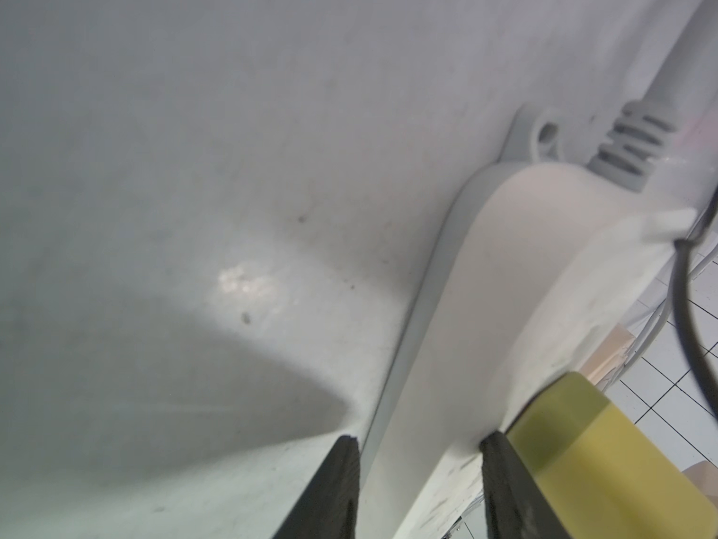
Operator: depth of point <180, 86>
Measure in centimetres. Return JSON.
Robot: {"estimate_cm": 3.5}
Operator: What's the camera depth reading for point <230, 480> (centimetres)? Return JSON.
Robot: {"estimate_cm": 7.7}
Operator: Point <270, 435> nearer to the lens than point <96, 112>? Return JSON.
Robot: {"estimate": false}
Operator: From this vantage point, how far off is point <625, 129> (centimetres)? Return JSON.
Robot: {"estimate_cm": 7.0}
Operator: Is the separation between point <151, 522> and the camera under 4 cm? Return JSON.
Robot: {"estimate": false}
